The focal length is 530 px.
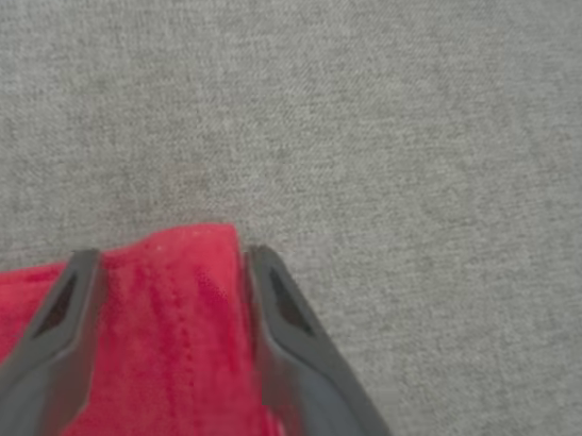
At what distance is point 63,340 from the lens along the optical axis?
76mm

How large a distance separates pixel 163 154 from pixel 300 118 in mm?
33

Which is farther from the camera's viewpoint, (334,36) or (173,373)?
(334,36)

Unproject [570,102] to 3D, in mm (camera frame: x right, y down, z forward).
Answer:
(69, -29, 147)

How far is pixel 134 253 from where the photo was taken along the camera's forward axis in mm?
105

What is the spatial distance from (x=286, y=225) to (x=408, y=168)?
0.033 meters

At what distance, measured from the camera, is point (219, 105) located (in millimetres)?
120

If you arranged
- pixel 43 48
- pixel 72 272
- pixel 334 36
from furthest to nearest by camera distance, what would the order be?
1. pixel 334 36
2. pixel 43 48
3. pixel 72 272

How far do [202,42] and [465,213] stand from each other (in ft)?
0.239

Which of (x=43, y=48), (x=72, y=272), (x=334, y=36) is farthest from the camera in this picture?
(x=334, y=36)

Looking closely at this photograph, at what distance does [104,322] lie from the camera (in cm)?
10.0

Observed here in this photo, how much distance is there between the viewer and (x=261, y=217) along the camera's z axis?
0.114 meters

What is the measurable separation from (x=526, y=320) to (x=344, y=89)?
6.6 centimetres

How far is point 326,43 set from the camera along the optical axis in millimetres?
133

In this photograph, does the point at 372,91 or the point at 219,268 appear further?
the point at 372,91

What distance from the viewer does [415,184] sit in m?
0.127

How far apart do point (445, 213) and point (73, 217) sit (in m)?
0.083

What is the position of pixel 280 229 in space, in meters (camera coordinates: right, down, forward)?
(-0.003, 0.002, 0.115)

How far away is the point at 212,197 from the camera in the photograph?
11.3 centimetres

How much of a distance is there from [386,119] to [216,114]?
1.59 inches

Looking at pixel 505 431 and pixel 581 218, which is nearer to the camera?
pixel 505 431

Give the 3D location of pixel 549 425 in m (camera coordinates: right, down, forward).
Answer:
(0.055, 0.045, 0.120)

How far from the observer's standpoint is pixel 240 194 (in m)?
0.115
